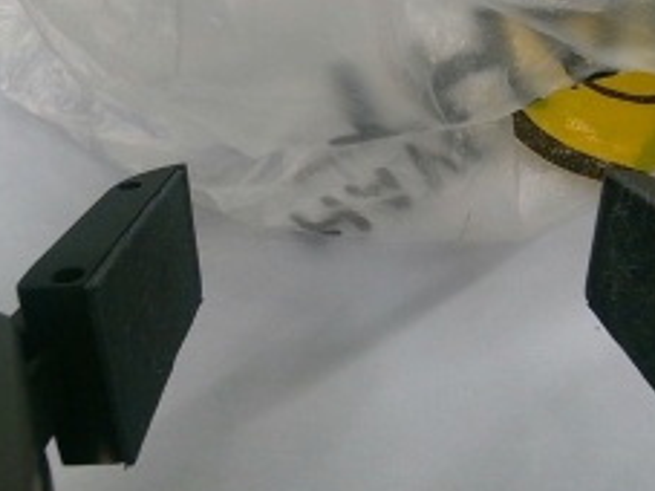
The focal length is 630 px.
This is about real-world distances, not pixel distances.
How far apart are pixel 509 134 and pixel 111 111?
104 millimetres

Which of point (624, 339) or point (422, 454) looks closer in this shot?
point (624, 339)

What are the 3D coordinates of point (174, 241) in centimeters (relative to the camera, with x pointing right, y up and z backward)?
(-2.4, 0.1, -9.9)

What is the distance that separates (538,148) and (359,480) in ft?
0.32

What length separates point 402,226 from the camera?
0.15 m

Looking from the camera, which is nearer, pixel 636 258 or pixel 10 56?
pixel 636 258

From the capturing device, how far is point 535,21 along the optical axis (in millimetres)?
114

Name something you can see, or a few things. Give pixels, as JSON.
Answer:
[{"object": "film", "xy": [318, 64]}]

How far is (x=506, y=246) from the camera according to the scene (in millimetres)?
151

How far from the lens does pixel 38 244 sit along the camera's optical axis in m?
0.15

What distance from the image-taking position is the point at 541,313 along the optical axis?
14.3 cm

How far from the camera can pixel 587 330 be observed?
0.14 m

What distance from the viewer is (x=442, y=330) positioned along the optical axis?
0.457ft

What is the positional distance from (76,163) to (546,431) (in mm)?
128

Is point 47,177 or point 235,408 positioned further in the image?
point 47,177

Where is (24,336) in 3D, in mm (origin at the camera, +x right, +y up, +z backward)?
(-36, -11, -75)

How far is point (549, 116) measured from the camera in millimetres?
164

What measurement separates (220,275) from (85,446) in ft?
0.22
